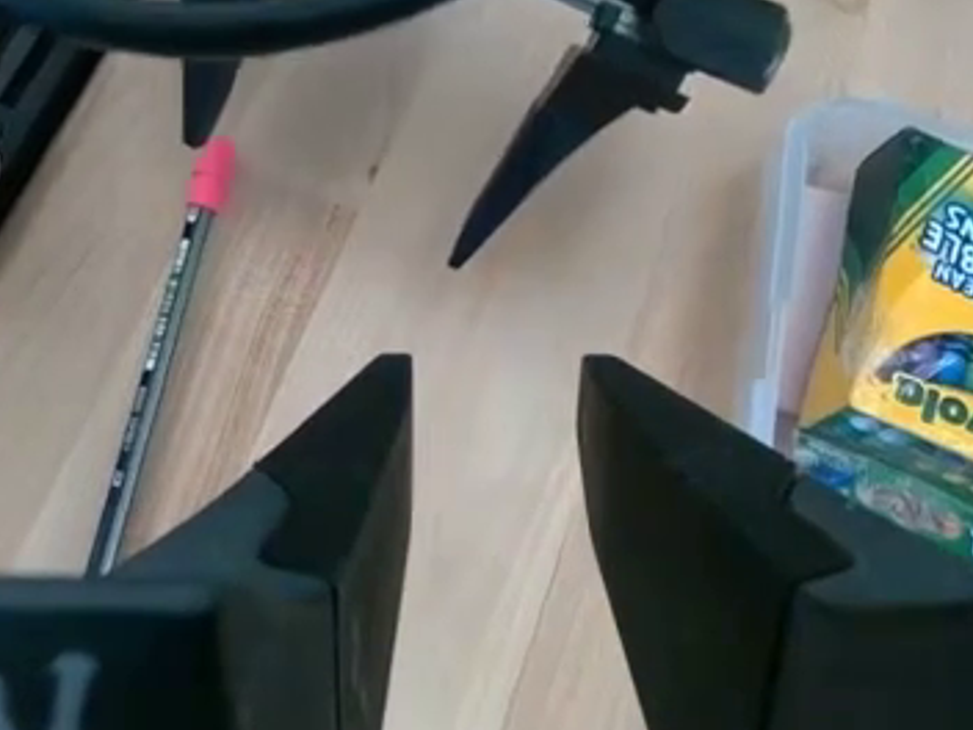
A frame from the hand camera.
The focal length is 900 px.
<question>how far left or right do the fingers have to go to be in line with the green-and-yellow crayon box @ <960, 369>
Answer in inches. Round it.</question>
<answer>Right: 6 inches</answer>
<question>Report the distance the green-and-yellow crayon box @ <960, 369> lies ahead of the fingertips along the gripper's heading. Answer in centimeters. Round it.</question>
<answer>12 centimeters</answer>
